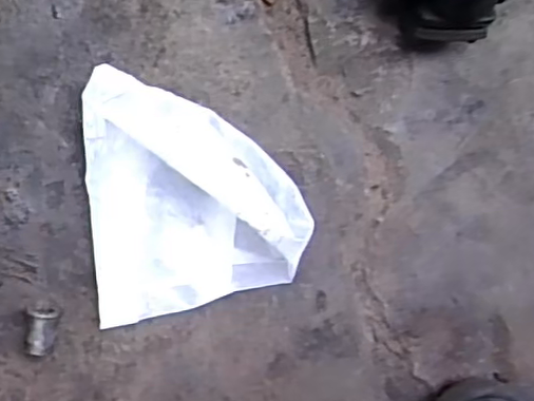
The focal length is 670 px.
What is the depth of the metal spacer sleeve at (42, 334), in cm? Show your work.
Opposite edges: (42, 306), (42, 356)
Physical size ≈ 3.5 cm
Apparent size = 356 - 306 = 50 px
Depth = focal length · physical size / apparent size = 670 · 3.5 / 50 = 46.9 cm
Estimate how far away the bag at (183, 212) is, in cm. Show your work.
Opposite edges: (108, 64), (108, 328)
Physical size ≈ 17.8 cm
Apparent size = 328 - 64 = 264 px
Depth = focal length · physical size / apparent size = 670 · 17.8 / 264 = 45.2 cm
